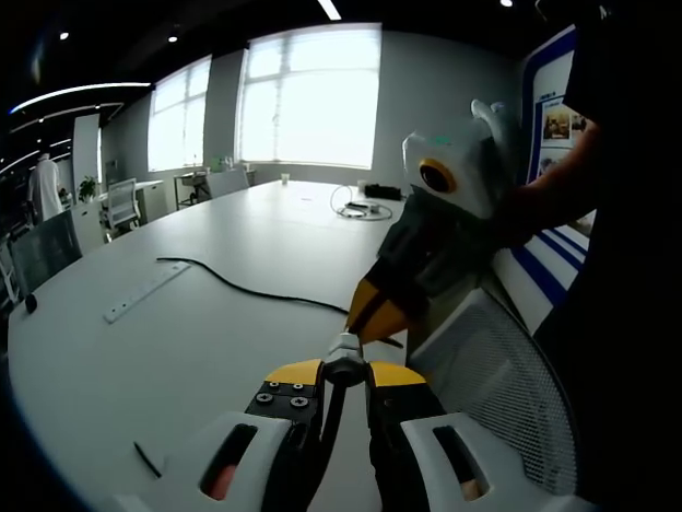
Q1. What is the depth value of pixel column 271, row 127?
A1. 245.7 cm

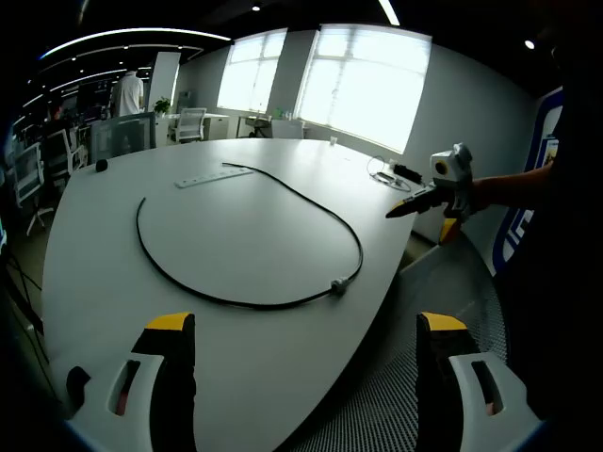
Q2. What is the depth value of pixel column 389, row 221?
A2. 62.0 cm

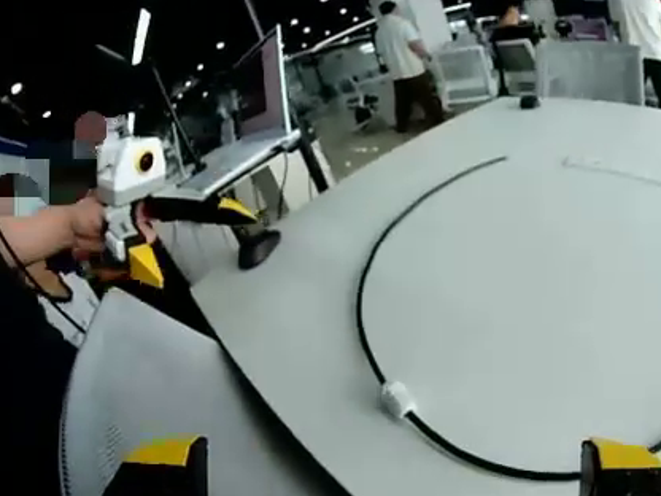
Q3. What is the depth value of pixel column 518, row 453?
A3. 16.8 cm

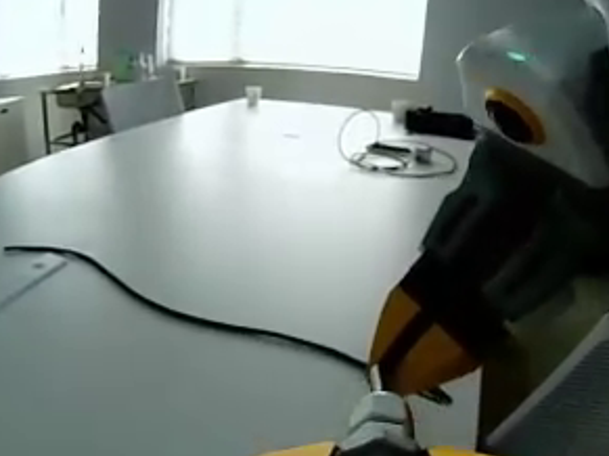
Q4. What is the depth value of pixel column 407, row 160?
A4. 115.1 cm

